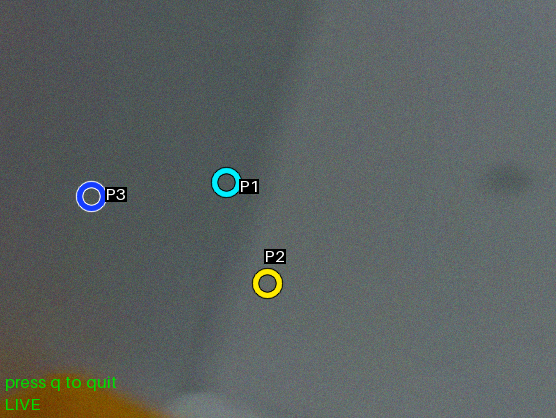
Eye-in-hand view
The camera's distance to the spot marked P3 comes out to 613 mm.
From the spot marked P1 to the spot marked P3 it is 222 mm.
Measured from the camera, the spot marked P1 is 823 mm away.
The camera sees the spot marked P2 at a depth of 901 mm.
